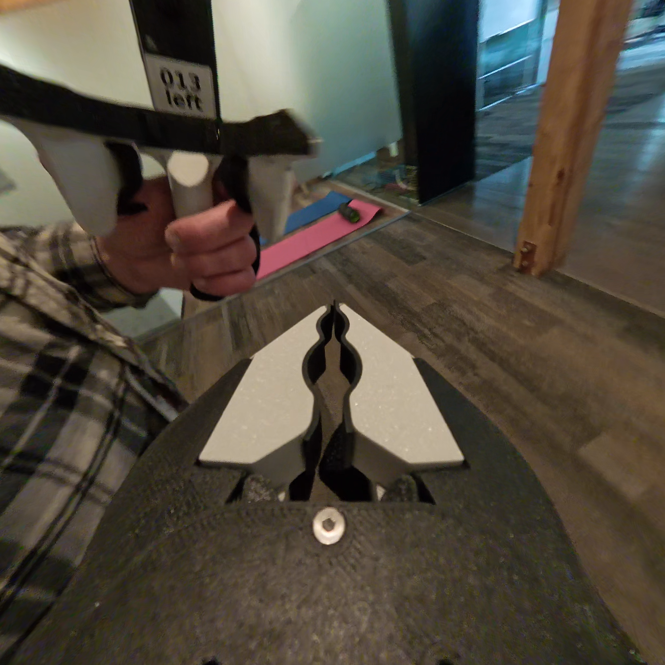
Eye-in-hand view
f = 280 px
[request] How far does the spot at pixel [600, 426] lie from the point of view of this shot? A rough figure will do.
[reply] 1.0 metres
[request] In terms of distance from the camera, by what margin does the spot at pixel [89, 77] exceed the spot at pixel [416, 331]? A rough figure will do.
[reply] 0.4 metres
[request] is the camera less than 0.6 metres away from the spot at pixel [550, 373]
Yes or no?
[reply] No
